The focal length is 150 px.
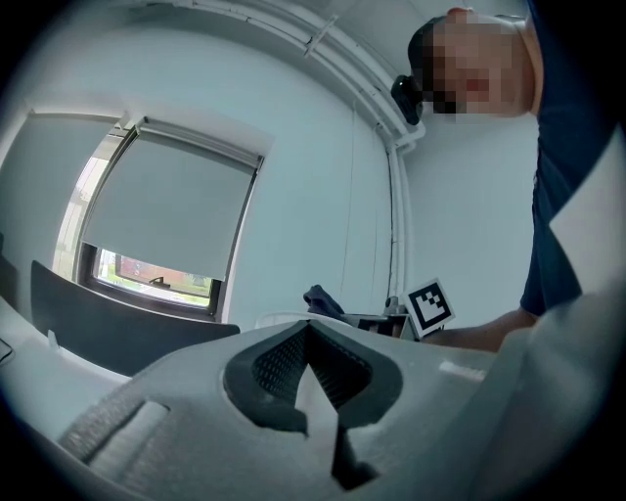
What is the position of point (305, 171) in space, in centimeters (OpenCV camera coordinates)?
(-3.7, -38.8, 68.5)

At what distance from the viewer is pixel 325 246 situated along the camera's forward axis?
715 mm

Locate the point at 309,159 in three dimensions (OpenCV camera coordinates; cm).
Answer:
(-1.9, -47.7, 70.5)

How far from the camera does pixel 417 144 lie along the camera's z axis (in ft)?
4.115

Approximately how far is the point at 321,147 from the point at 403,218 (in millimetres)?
865

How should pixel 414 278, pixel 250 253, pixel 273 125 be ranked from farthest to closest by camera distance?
1. pixel 414 278
2. pixel 273 125
3. pixel 250 253

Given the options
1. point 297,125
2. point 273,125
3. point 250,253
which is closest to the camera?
point 250,253

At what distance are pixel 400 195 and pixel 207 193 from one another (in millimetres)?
1391

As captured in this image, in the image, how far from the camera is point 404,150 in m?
1.313

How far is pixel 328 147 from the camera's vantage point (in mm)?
800

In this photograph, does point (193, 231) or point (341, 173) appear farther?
point (341, 173)

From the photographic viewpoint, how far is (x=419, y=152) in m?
1.230

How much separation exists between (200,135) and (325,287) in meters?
0.990

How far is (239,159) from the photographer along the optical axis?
0.650 meters

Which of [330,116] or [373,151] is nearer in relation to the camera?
[330,116]

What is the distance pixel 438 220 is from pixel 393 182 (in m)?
0.521

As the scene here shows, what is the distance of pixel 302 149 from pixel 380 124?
1.176 meters

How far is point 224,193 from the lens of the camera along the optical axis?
609 millimetres

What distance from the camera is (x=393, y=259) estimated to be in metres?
1.054

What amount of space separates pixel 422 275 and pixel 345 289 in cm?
76.6

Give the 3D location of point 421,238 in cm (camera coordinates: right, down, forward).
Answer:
(93.8, -9.8, 111.6)

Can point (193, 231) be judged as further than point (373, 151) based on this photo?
No

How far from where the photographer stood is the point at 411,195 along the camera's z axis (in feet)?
4.122
